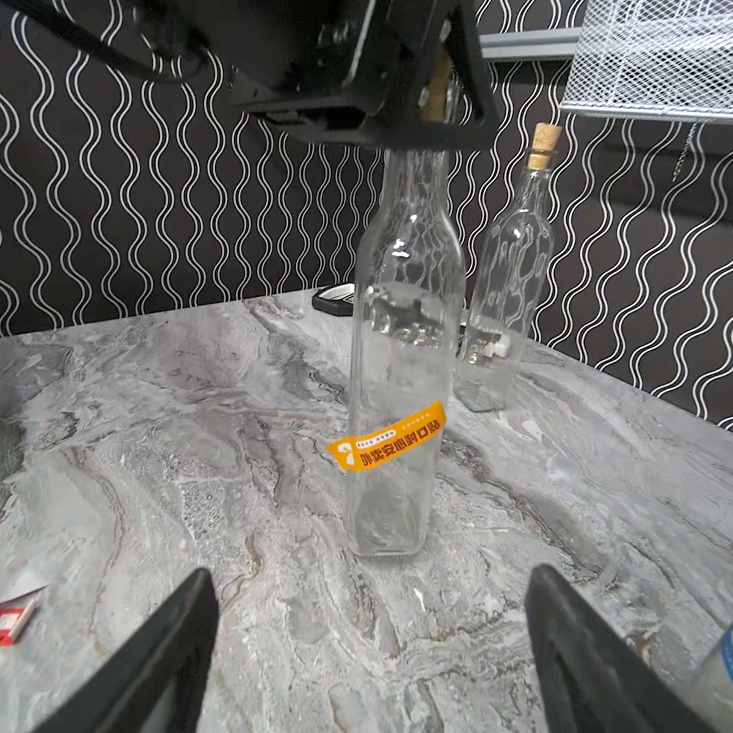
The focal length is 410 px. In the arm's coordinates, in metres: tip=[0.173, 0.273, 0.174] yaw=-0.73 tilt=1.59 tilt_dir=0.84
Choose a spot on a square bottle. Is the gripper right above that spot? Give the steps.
Square bottle: at (403, 355)
Spot straight below the gripper: below the picture
Gap right in the picture: about 0.014 m
Gap up in the picture: about 0.132 m
Picture right, in the arm's axes = (cos(yaw), sin(yaw)) = (cos(-0.73), sin(-0.73)) = (0.745, -0.667)
Picture up, in the arm's axes = (-sin(yaw), cos(yaw)) = (0.667, 0.745)
Move = gap right * picture right + gap up * picture up = 0.014 * (0.745, -0.667) + 0.132 * (0.667, 0.745) = (0.098, 0.089) m
Goal = tip + move = (0.173, 0.273) + (0.098, 0.089) = (0.271, 0.362) m
Length of the move = sqrt(0.098^2 + 0.089^2) = 0.132 m
Lined up (within 0.02 m)? 0.132 >= 0.02, so no
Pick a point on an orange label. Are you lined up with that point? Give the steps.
Orange label: at (388, 437)
Spot straight below the gripper: below the picture
Gap right in the picture: about 0.011 m
Gap up in the picture: about 0.130 m
Picture right, in the arm's axes = (cos(yaw), sin(yaw)) = (cos(-0.73), sin(-0.73)) = (0.745, -0.667)
Picture up, in the arm's axes = (-sin(yaw), cos(yaw)) = (0.667, 0.745)
Move = gap right * picture right + gap up * picture up = 0.011 * (0.745, -0.667) + 0.130 * (0.667, 0.745) = (0.095, 0.090) m
Goal = tip + move = (0.173, 0.273) + (0.095, 0.090) = (0.268, 0.363) m
Length of the move = sqrt(0.095^2 + 0.090^2) = 0.131 m
Lined up (within 0.02 m)? 0.131 >= 0.02, so no
